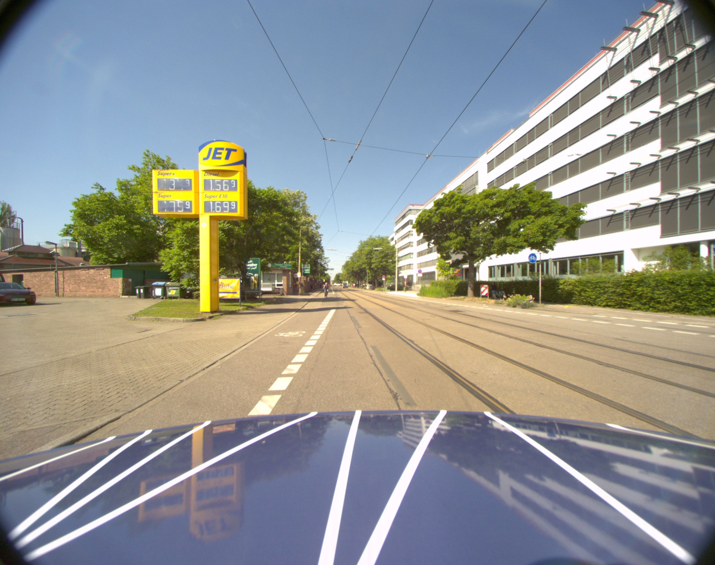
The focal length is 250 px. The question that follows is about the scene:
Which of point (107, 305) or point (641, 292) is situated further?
point (107, 305)

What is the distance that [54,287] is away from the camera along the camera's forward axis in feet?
88.9

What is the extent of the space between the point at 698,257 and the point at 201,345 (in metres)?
28.0

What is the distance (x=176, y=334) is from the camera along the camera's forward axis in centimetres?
827

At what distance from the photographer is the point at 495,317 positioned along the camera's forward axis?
11.8 meters

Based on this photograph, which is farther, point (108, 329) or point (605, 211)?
point (605, 211)

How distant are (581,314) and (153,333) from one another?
1846 cm

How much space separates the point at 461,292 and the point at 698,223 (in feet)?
57.3

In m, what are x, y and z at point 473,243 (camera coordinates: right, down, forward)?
(8.89, -3.25, 19.45)

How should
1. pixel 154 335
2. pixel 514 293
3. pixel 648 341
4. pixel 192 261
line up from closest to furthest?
pixel 648 341, pixel 154 335, pixel 192 261, pixel 514 293

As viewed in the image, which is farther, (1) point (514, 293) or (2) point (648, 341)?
(1) point (514, 293)

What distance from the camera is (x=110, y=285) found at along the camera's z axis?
24.2 meters

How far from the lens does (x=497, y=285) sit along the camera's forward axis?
2181 centimetres

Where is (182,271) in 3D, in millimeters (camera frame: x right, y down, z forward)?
(-14171, -1091, 20191)

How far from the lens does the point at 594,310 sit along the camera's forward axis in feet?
44.9

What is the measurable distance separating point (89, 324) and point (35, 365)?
580 centimetres

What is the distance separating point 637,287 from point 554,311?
12.3 feet

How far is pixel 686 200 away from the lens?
1659 cm

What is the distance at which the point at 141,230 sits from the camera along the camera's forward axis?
99.3 ft

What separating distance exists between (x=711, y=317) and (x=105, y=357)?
20.6 m

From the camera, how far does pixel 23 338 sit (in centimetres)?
758

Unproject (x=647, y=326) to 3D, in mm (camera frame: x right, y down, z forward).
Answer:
(10624, 1500, 9243)

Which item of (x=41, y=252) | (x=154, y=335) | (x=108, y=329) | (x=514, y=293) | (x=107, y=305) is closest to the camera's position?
(x=154, y=335)
